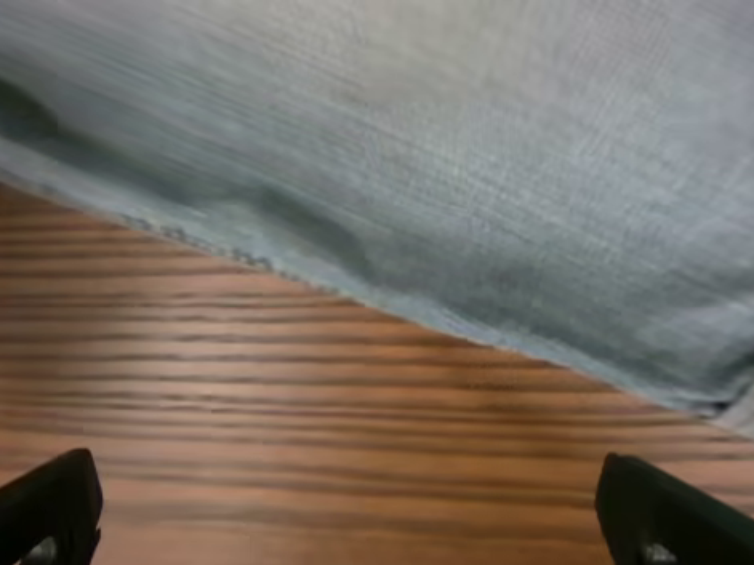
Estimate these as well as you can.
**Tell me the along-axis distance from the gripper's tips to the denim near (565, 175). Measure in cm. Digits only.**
7.3

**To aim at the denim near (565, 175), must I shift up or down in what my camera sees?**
up

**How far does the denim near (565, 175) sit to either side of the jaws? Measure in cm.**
5.7 right

